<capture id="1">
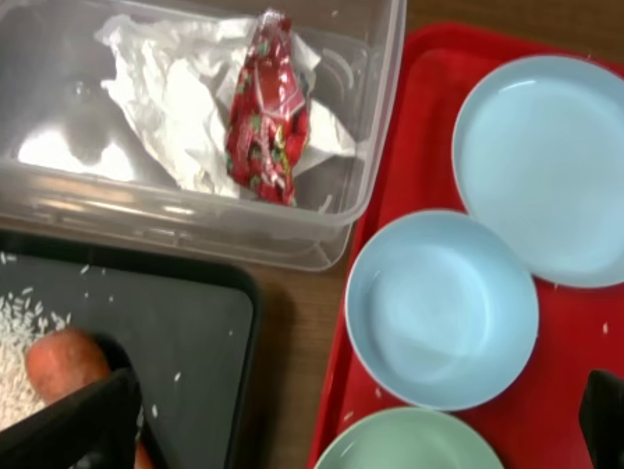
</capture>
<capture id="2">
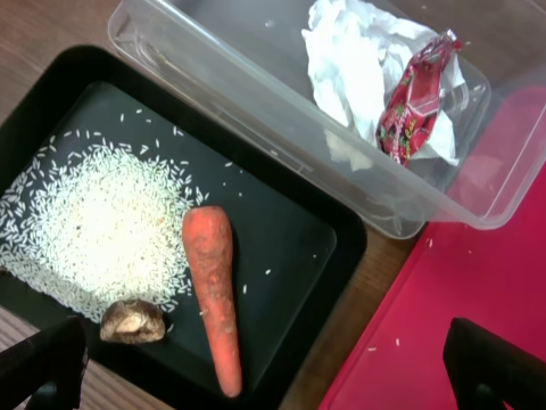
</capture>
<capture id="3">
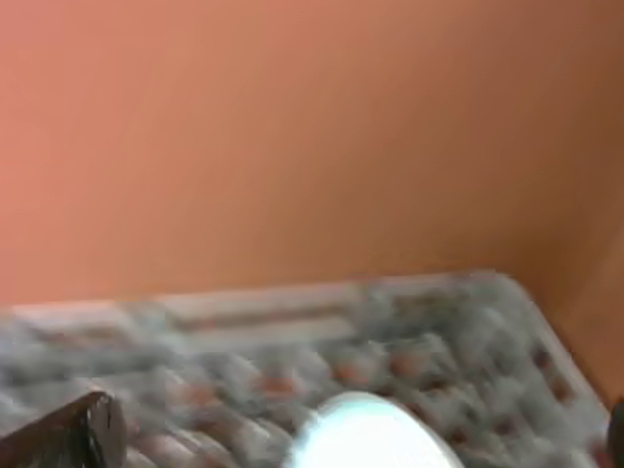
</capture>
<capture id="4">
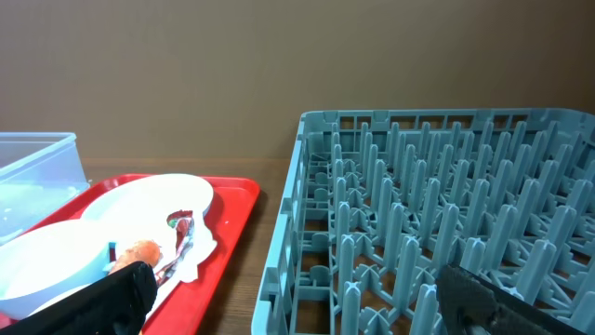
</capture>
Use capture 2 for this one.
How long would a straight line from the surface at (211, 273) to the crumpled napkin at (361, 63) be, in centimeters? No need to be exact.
20 cm
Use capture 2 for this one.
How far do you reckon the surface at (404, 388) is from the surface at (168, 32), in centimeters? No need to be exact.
34 cm
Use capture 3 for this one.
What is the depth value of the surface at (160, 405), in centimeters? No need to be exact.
43 cm
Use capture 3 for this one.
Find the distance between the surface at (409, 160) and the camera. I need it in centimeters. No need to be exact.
39 cm
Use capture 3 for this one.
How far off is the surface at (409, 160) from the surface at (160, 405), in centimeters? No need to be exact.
28 cm
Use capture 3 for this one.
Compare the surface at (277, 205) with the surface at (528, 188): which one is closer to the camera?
the surface at (277, 205)
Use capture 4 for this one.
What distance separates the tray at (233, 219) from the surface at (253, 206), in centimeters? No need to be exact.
4 cm
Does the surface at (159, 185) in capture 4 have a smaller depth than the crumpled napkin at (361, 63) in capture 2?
no
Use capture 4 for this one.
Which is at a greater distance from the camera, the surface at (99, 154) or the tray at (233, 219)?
the surface at (99, 154)
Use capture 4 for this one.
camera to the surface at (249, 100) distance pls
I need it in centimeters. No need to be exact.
60 cm
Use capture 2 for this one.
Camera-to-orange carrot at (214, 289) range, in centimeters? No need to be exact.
27 cm
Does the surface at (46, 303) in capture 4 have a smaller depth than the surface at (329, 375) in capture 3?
yes
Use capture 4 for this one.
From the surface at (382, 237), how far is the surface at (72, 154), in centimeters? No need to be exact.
50 cm
